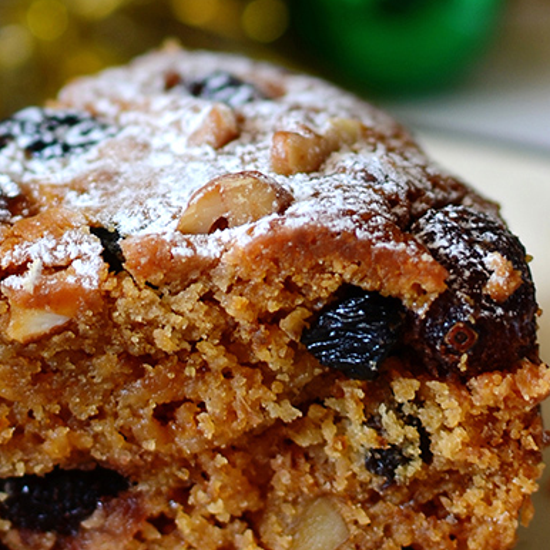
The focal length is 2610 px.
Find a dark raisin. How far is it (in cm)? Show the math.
Position in the image: (469, 298)
Edges: (466, 207), (483, 371)
Size in pixels = sqrt((483 - 466)^2 + (371 - 207)^2) = 165 px
Real size: about 1.9 cm
Depth = focal length * real size / size in pixels = 2610 * 1.9 / 165 = 30.1 cm
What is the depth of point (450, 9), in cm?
42.8
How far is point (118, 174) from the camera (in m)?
0.316
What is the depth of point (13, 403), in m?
0.314
